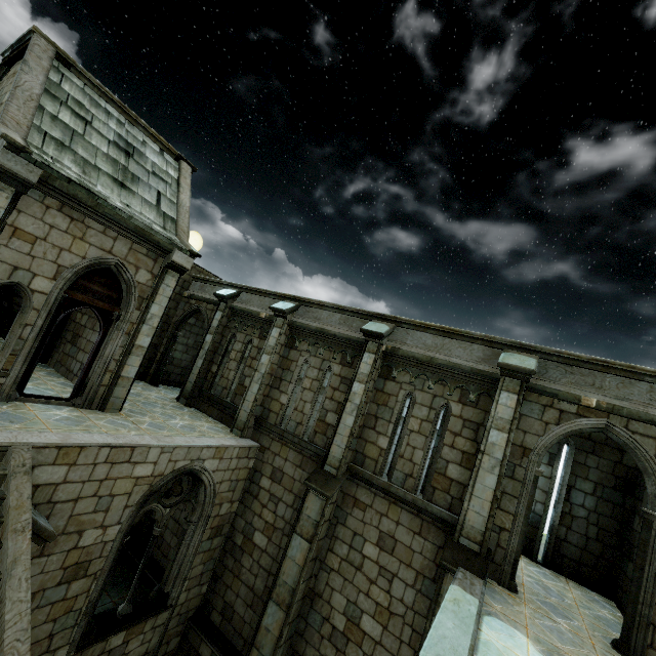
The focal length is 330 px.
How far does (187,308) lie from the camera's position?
14.7 m

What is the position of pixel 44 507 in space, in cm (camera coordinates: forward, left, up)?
(610, 527, -335)

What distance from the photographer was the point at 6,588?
14.4 ft

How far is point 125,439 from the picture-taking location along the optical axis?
7379 mm

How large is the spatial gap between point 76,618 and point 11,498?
13.7ft

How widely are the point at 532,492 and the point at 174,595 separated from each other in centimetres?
984

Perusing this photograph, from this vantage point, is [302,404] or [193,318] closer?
[302,404]

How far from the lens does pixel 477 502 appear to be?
736cm

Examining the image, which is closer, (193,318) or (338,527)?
(338,527)

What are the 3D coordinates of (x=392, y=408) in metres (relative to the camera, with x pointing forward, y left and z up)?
(9.30, -1.82, -2.28)

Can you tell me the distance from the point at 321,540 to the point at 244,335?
7436 mm

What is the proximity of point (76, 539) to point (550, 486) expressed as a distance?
470 inches

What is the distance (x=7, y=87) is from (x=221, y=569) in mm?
14435

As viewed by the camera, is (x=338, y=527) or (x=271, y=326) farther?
(x=271, y=326)

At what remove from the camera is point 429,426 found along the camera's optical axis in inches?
342

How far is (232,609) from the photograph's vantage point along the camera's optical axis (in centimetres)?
966

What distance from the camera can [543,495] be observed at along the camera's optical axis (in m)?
9.53

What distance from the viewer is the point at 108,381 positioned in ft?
28.6

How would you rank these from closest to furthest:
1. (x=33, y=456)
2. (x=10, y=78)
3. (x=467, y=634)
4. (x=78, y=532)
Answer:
1. (x=467, y=634)
2. (x=33, y=456)
3. (x=78, y=532)
4. (x=10, y=78)

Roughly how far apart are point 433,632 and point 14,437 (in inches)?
289

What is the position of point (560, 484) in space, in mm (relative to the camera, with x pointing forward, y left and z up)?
(9625, -6813, -4587)

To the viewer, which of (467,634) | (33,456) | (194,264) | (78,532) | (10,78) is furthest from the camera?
(194,264)

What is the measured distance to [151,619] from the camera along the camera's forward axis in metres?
8.71
